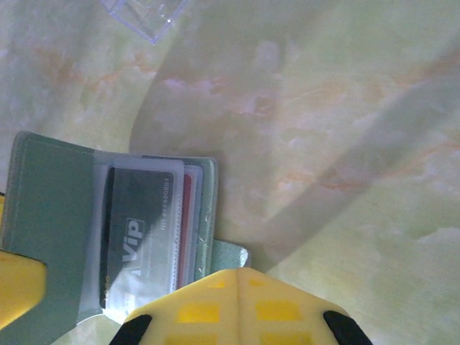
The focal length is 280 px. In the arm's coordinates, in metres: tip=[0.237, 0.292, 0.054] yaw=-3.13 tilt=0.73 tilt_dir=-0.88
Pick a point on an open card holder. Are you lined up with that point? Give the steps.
Open card holder: at (51, 215)
Going straight down, the gripper lands at: (281, 260)
Error right in the image ≈ -0.088 m
Error up in the image ≈ 0.022 m
Image right, in the arm's axes = (cos(yaw), sin(yaw)) = (cos(-3.13), sin(-3.13)) = (-1.000, -0.012)
Image up, in the arm's axes = (-sin(yaw), cos(yaw)) = (0.012, -1.000)
Move = error right · image right + error up · image up = -0.088 · (-1.000, -0.012) + 0.022 · (0.012, -1.000) = (0.088, -0.021) m
New position = tip + move = (0.237, 0.292) + (0.088, -0.021) = (0.325, 0.271) m
Distance to move = √(0.088² + (-0.021)²) = 0.090 m
Lined up (within 0.02 m)? 0.090 ≥ 0.02, so no
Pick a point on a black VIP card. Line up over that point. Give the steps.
Black VIP card: at (136, 231)
Going straight down, the gripper lands at: (281, 260)
Error right in the image ≈ -0.070 m
Error up in the image ≈ 0.013 m
Image right, in the arm's axes = (cos(yaw), sin(yaw)) = (cos(-3.13), sin(-3.13)) = (-1.000, -0.012)
Image up, in the arm's axes = (-sin(yaw), cos(yaw)) = (0.012, -1.000)
Move = error right · image right + error up · image up = -0.070 · (-1.000, -0.012) + 0.013 · (0.012, -1.000) = (0.070, -0.012) m
New position = tip + move = (0.237, 0.292) + (0.070, -0.012) = (0.307, 0.280) m
Distance to move = √(0.070² + (-0.012)²) = 0.071 m
Already lined up (within 0.02 m)? 0.071 ≥ 0.02, so no
